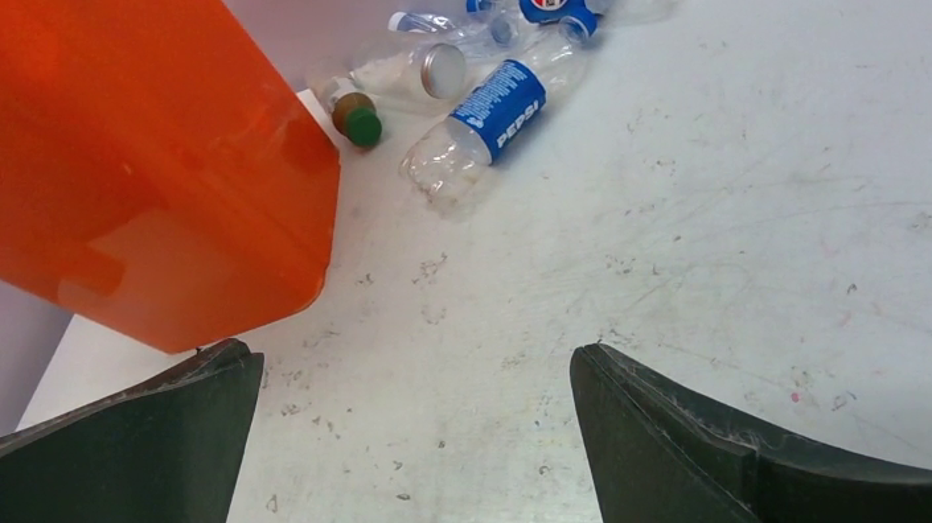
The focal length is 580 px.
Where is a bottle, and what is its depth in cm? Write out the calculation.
Position in the image: (442, 164)
Endpoints: (484, 81), (527, 125)
Span in the image = sqrt((527 - 484)^2 + (125 - 81)^2) = 62 px
Physical span: about 5.3 cm
Distance from the camera = focal length * physical span / span in the image = 580 * 5.3 / 62 = 49.6 cm
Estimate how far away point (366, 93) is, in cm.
66.2
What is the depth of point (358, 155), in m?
0.650
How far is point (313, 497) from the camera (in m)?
0.438
